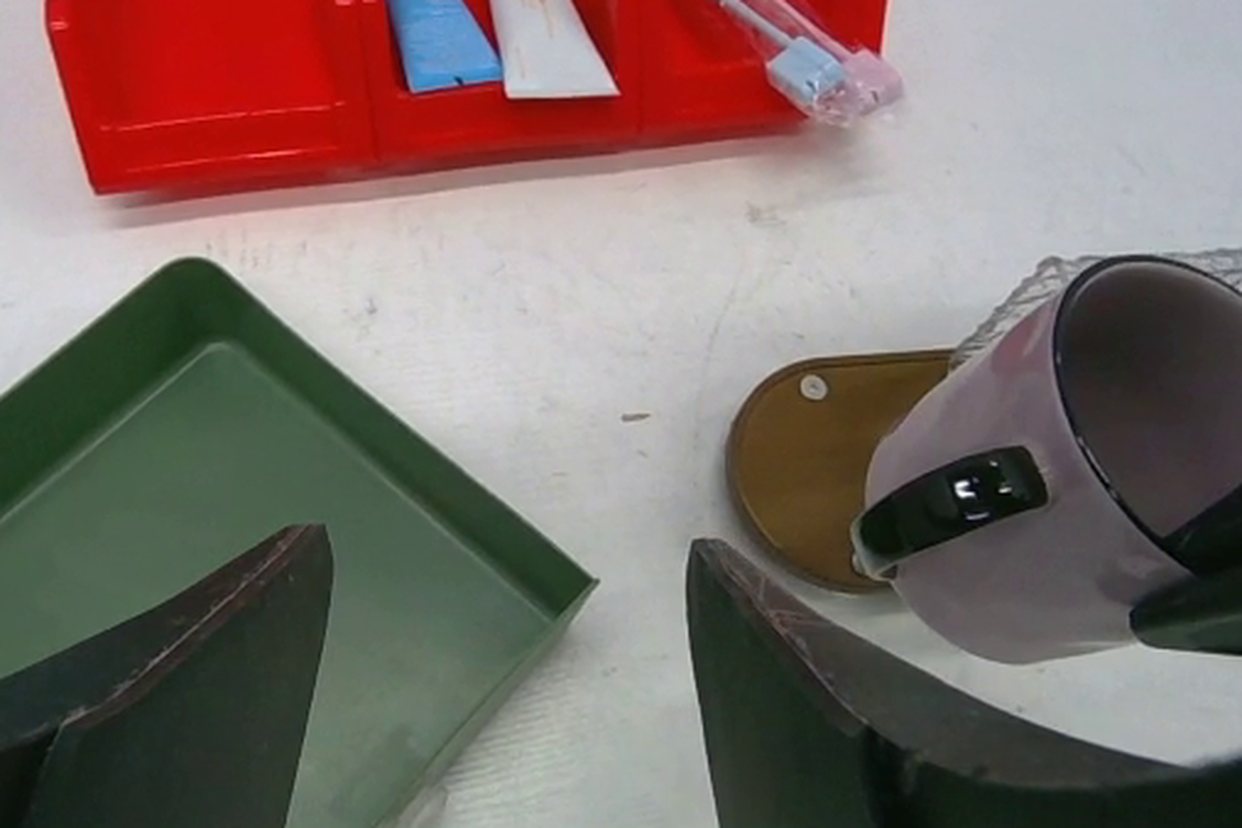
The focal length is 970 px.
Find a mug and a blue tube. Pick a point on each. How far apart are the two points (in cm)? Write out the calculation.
Mug: at (1017, 532), depth ~ 22.8 cm
Blue tube: at (447, 52), depth ~ 42.9 cm
Offset in the image plane ~ 24.9 cm
Depth offset = 42.9 - 22.8 = 20.1 cm
Straight-line distance = sqrt(offset in the image plane**2 + depth offset**2) = sqrt(24.9**2 + 20.1**2) = 32.0 cm
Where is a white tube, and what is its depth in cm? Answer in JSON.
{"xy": [549, 52], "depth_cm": 42.5}
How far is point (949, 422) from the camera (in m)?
0.25
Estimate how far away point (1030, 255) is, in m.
0.48
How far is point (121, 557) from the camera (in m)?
0.37
